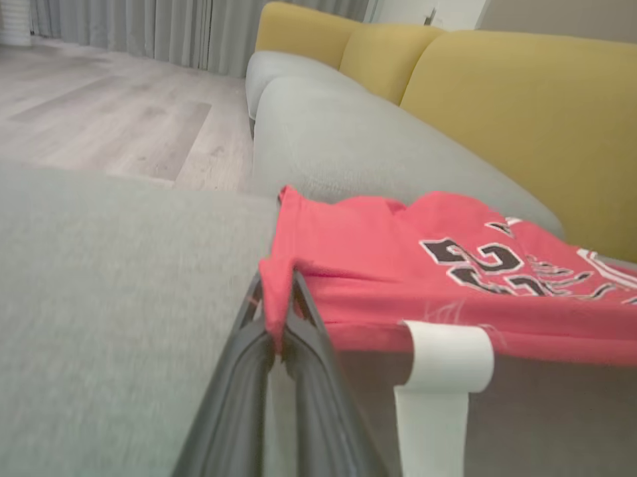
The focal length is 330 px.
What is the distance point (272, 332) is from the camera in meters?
0.08

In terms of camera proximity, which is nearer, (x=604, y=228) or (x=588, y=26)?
(x=604, y=228)

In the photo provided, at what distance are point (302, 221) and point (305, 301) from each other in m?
0.19

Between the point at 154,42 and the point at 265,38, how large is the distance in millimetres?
1269

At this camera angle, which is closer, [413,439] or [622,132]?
[413,439]

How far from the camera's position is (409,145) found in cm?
69.6

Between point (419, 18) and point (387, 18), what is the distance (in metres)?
0.58

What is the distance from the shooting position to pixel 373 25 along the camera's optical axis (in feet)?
7.00

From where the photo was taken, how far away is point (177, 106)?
5.964 ft

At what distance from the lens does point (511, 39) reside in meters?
1.01

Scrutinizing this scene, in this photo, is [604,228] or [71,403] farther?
[604,228]

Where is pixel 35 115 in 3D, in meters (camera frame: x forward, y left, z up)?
(1.210, 1.174, 0.521)

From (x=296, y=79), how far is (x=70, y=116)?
99.7cm

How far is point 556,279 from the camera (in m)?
0.29

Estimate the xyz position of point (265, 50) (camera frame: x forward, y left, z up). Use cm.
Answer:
(247.2, 40.4, 142.9)

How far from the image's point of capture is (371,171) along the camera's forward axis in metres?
0.55

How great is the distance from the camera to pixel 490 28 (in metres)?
1.52

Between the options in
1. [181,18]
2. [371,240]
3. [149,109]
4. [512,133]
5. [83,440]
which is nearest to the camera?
[83,440]

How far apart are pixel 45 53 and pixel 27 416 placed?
10.243 feet

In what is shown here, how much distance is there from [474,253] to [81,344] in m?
0.30

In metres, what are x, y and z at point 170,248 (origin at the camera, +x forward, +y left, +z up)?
(0.202, 0.096, -0.007)

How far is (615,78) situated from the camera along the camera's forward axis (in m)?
0.69

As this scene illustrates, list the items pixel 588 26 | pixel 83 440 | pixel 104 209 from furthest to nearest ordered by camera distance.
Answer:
pixel 588 26, pixel 104 209, pixel 83 440
